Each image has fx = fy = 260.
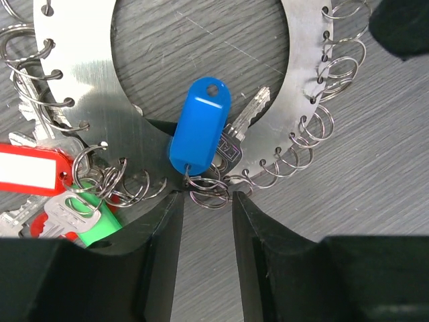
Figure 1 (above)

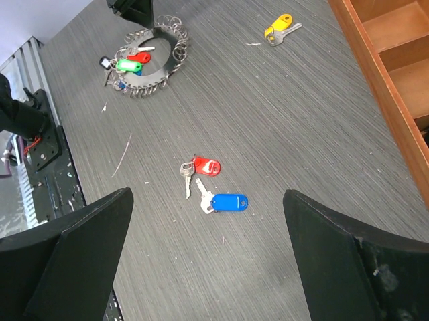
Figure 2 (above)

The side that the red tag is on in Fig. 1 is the left.
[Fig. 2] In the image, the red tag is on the left.
